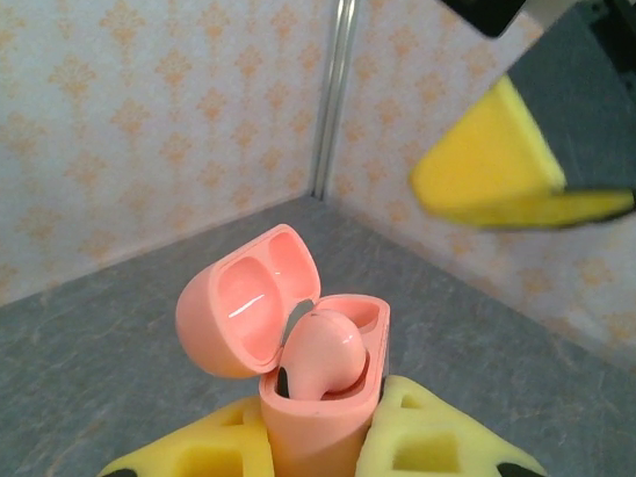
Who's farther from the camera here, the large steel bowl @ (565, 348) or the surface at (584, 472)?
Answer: No large steel bowl visible
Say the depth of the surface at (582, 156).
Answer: 12.0 centimetres
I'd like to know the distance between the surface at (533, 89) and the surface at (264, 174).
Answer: 80.4 centimetres
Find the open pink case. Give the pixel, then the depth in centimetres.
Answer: (315, 452), 7.2 centimetres
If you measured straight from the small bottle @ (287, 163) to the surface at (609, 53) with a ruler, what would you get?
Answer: Can't see any small bottle
